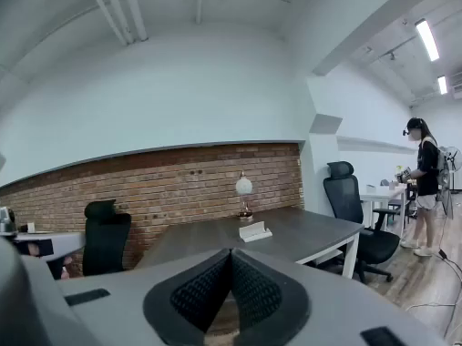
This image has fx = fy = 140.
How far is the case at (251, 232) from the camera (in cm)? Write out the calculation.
Physical span ≈ 17.6 cm
Opposite edges: (239, 236), (267, 228)
Span in the image = √((267 − 239)² + (236 − 228)²) = 29 px
Depth = focal length × physical span ÷ span in the image = 140 × 17.6 ÷ 29 = 85.0 cm
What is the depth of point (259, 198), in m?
1.32
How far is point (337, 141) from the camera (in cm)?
150.1
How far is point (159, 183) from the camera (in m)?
1.13
